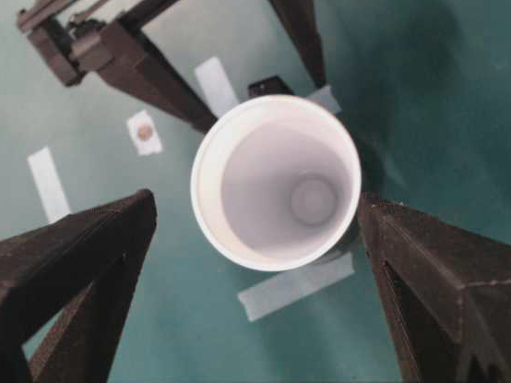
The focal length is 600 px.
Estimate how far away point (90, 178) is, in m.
0.400
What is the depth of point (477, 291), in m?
0.090
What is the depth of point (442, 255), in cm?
10.5
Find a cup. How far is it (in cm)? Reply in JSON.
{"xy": [279, 182], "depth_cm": 32.6}
